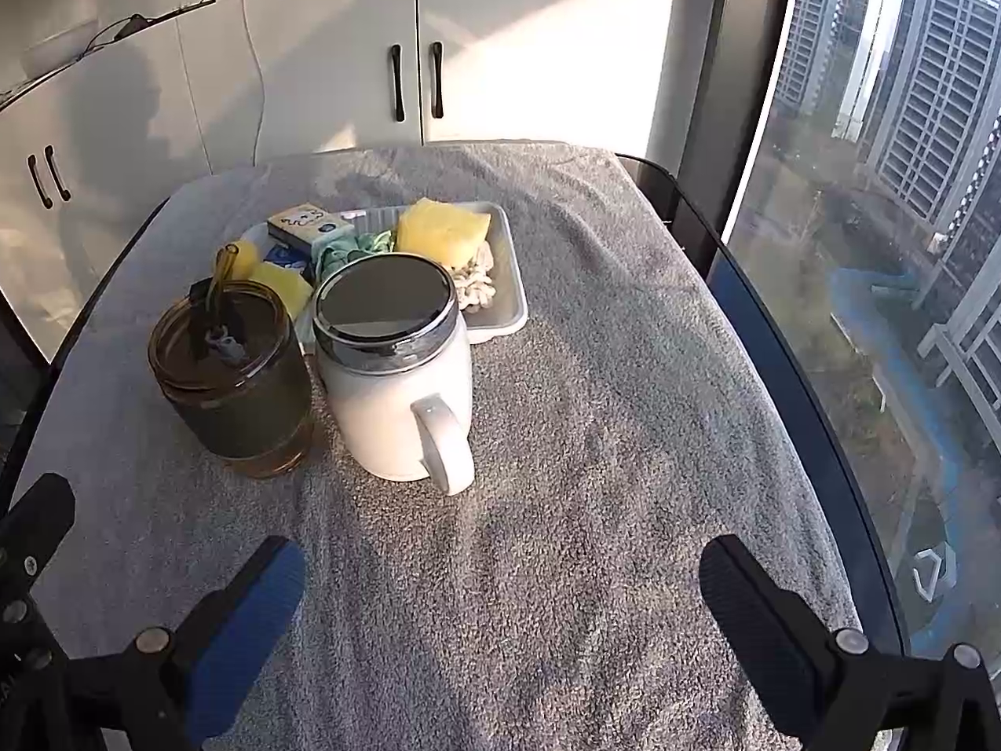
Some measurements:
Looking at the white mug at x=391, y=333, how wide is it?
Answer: About 79 millimeters.
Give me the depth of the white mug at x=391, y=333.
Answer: About 217 millimeters.
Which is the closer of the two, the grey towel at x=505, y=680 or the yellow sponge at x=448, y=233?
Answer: The grey towel.
